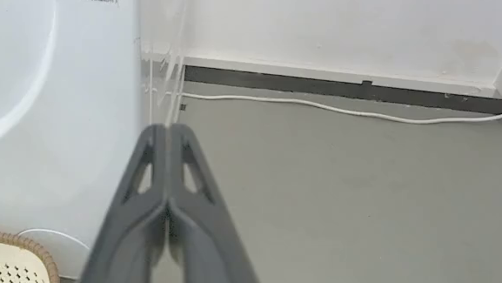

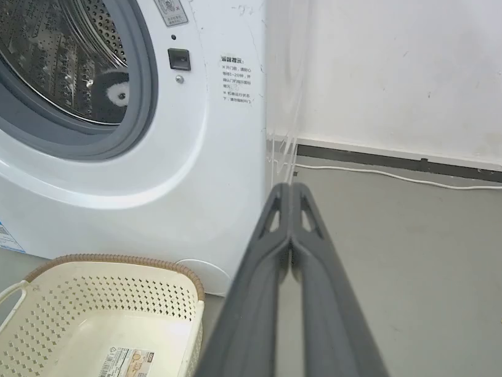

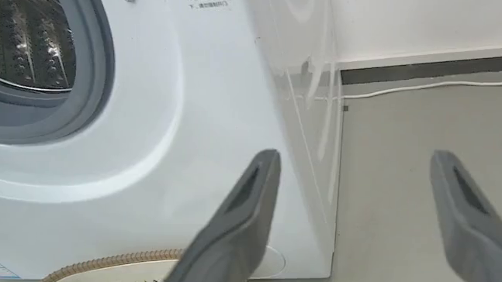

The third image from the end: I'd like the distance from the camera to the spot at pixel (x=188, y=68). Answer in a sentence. The z-distance from the camera to the spot at pixel (x=188, y=68) is 941 mm.
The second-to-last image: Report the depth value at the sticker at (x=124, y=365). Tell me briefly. The sticker at (x=124, y=365) is at a depth of 546 mm.
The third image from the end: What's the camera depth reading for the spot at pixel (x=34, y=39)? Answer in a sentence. The spot at pixel (x=34, y=39) lies at roughly 330 mm from the camera.
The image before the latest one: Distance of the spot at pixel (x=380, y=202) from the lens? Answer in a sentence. The z-distance from the camera to the spot at pixel (x=380, y=202) is 819 mm.
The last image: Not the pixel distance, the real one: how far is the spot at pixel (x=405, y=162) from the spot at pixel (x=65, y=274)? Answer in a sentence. The 3D distance between the spot at pixel (x=405, y=162) and the spot at pixel (x=65, y=274) comes to 571 mm.
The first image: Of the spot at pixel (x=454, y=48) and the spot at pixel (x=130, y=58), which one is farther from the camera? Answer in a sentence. Looking at the spot at pixel (x=130, y=58) and the spot at pixel (x=454, y=48), the one further back is the spot at pixel (x=454, y=48).
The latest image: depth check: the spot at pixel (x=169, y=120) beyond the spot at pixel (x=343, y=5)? No
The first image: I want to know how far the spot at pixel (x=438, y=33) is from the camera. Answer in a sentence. The distance between the camera and the spot at pixel (x=438, y=33) comes out to 911 mm.
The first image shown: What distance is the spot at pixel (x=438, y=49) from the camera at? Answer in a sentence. Seen from the camera, the spot at pixel (x=438, y=49) lies at a depth of 937 mm.
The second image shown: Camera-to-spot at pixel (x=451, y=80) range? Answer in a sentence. Along the camera's viewing axis, the spot at pixel (x=451, y=80) is 709 mm out.
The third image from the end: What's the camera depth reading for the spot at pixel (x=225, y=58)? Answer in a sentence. The camera is separated from the spot at pixel (x=225, y=58) by 927 mm.
